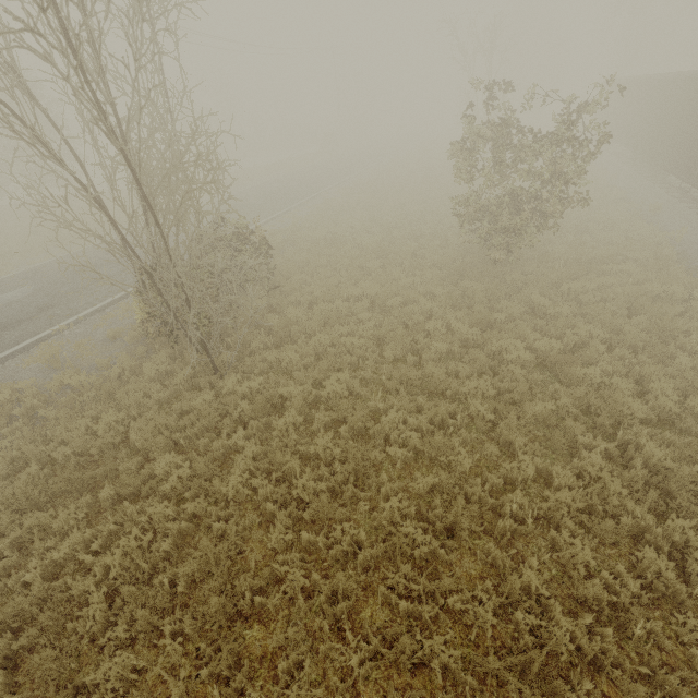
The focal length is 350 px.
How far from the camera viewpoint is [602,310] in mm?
9703

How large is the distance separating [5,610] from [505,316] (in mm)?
11663

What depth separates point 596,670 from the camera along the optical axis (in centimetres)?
414

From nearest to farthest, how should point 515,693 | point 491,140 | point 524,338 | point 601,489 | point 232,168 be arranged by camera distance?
point 515,693 < point 601,489 < point 524,338 < point 491,140 < point 232,168

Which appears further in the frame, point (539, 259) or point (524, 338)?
point (539, 259)

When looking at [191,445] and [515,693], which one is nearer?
[515,693]

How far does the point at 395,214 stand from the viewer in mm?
18688

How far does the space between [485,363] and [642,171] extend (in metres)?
23.8

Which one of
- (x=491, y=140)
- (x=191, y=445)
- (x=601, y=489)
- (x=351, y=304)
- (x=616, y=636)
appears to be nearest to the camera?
(x=616, y=636)

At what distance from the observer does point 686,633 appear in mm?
4355

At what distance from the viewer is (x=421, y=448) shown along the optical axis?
21.1 ft

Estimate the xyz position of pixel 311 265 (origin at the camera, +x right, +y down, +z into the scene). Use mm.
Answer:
(-1474, -3268, 13672)

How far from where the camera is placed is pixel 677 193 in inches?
697

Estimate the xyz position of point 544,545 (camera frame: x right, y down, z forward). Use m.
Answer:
(2.95, 2.97, 5.27)

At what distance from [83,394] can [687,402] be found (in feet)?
43.4

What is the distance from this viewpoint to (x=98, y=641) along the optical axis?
442 cm

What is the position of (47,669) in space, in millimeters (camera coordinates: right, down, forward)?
(-3703, 3930, 4285)

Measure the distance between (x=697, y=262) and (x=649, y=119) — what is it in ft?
47.7

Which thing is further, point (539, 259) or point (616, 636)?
point (539, 259)

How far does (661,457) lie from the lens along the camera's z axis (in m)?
5.70

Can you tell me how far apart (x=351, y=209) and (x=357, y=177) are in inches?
486

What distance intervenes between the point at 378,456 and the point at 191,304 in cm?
509
